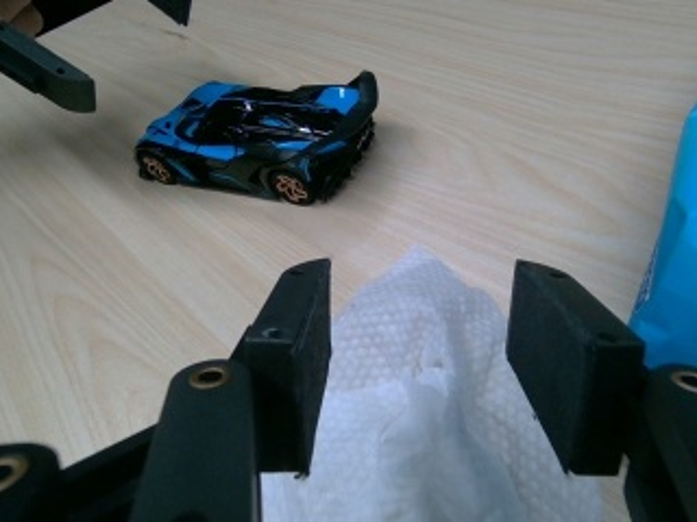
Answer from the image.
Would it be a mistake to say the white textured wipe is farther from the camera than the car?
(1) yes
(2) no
(1) yes
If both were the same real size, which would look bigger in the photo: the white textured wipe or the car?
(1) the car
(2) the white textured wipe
(2) the white textured wipe
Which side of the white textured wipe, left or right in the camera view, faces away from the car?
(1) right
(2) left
(1) right
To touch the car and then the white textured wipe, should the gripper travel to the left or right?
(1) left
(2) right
(2) right
